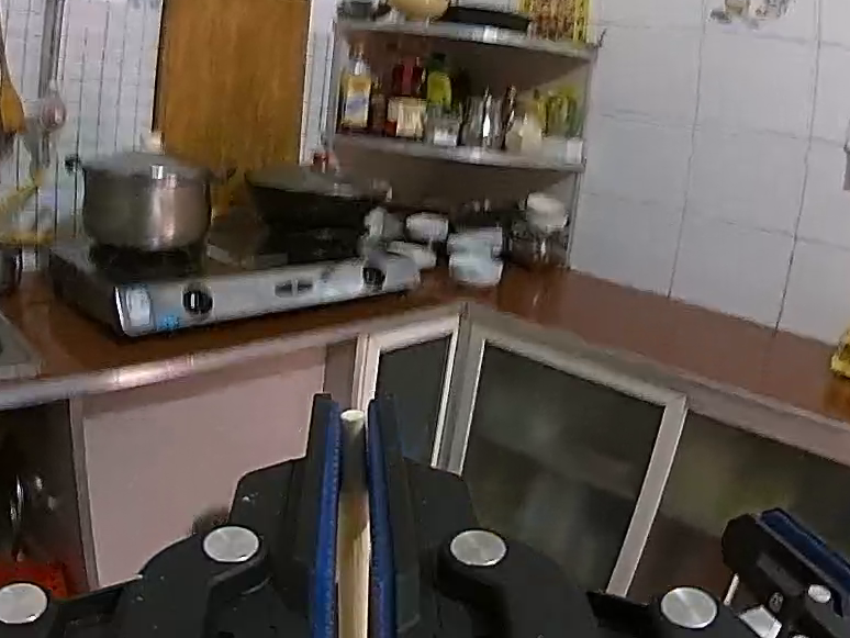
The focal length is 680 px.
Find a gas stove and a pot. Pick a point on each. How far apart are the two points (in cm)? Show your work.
Gas stove: pixel (244, 269), depth ≈ 121.7 cm
Pot: pixel (141, 200), depth ≈ 113.6 cm
Offset across the image ≈ 20.9 cm
Depth offset = 121.7 - 113.6 = 8.1 cm
Total distance = sqrt(offset across the image^2 + depth offset^2) = sqrt(20.9^2 + 8.1^2) = 22.4 cm
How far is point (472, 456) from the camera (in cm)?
155.6
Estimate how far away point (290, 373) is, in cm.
126.8
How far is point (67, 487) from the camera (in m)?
0.974
